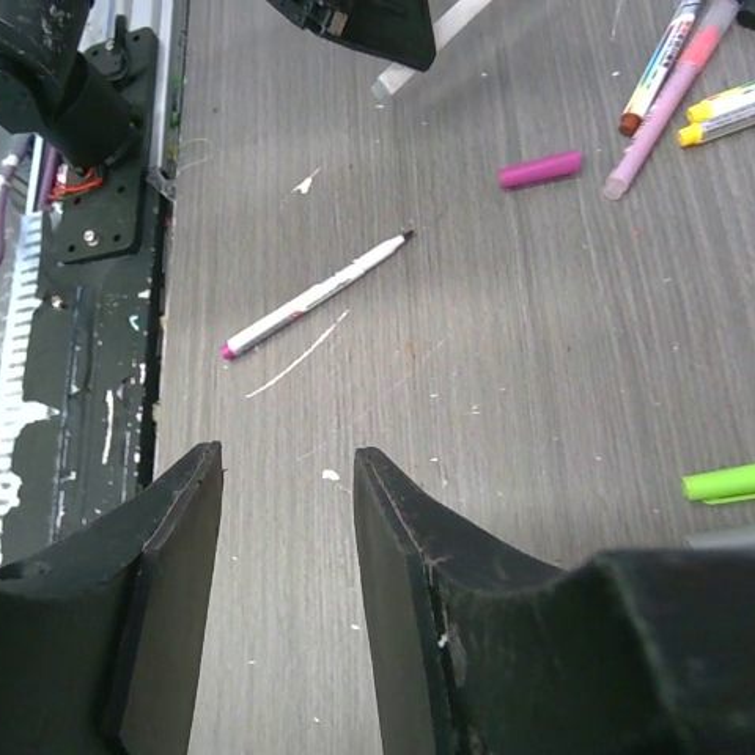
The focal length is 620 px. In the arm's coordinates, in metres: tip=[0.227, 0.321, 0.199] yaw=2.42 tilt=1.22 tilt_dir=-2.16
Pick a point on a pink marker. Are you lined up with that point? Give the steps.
Pink marker: at (678, 87)
Going straight down, the gripper lands at: (409, 530)
Gap right in the picture ≈ 0.156 m
Gap up in the picture ≈ 0.219 m
Picture right, in the arm's axes = (cos(yaw), sin(yaw)) = (cos(2.42), sin(2.42)) = (-0.751, 0.661)
Picture up, in the arm's axes = (-sin(yaw), cos(yaw)) = (-0.661, -0.751)
Move = gap right × picture right + gap up × picture up = 0.156 × (-0.751, 0.661) + 0.219 × (-0.661, -0.751) = (-0.262, -0.061) m
Target = tip + move = (0.227, 0.321) + (-0.262, -0.061) = (-0.035, 0.260) m
Distance to move = √((-0.262)² + (-0.061)²) = 0.269 m
Lined up (within 0.02 m)? 0.269 ≥ 0.02, so no
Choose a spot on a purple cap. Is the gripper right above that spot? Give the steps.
Purple cap: at (557, 165)
Going straight down, the gripper lands at: (409, 530)
Gap right in the picture ≈ 0.093 m
Gap up in the picture ≈ 0.186 m
Picture right, in the arm's axes = (cos(yaw), sin(yaw)) = (cos(2.42), sin(2.42)) = (-0.751, 0.661)
Picture up, in the arm's axes = (-sin(yaw), cos(yaw)) = (-0.661, -0.751)
Move = gap right × picture right + gap up × picture up = 0.093 × (-0.751, 0.661) + 0.186 × (-0.661, -0.751) = (-0.193, -0.078) m
Target = tip + move = (0.227, 0.321) + (-0.193, -0.078) = (0.034, 0.243) m
Distance to move = √((-0.193)² + (-0.078)²) = 0.208 m
Lined up (within 0.02 m)? 0.208 ≥ 0.02, so no
